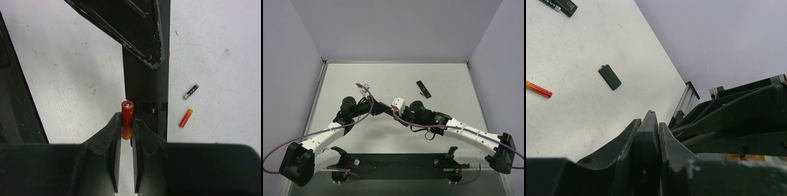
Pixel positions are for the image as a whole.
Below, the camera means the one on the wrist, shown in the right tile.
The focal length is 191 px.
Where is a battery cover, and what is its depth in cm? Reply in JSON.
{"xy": [609, 76], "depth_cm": 43.6}
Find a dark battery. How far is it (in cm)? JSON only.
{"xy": [549, 2], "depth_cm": 36.8}
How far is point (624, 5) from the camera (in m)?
0.62
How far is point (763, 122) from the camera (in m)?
0.17
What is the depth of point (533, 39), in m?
0.33
